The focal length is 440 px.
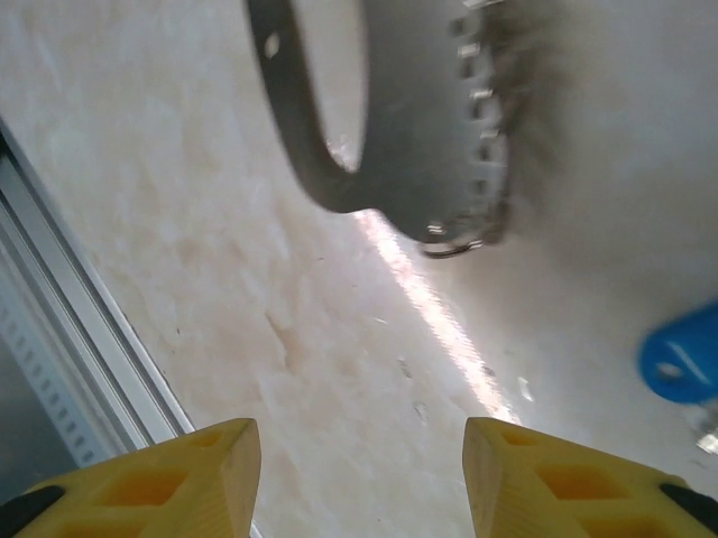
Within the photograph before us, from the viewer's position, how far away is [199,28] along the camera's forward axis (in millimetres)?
167

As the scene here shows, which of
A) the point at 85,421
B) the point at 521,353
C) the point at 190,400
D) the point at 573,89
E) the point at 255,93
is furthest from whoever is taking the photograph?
the point at 85,421

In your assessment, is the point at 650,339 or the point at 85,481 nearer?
the point at 85,481

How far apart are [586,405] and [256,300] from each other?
127 mm

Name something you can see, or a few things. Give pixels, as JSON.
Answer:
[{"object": "keyring", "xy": [421, 135]}]

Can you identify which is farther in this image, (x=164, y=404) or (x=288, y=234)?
(x=164, y=404)

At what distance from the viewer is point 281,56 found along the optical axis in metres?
0.15

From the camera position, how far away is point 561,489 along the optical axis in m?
0.07

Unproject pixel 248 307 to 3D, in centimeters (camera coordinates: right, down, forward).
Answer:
(-4.7, 1.4, 18.8)

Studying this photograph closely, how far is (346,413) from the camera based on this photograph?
0.18m

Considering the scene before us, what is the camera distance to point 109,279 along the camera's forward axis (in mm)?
230

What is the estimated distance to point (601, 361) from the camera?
0.418 ft

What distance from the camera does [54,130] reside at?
0.22 metres

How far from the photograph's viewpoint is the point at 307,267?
0.553 ft

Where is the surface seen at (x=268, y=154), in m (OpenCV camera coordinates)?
(-0.034, -0.045, 0.165)

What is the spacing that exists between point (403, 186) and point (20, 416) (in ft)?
1.14

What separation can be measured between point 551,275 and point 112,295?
21.3 cm

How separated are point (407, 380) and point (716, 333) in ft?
0.30
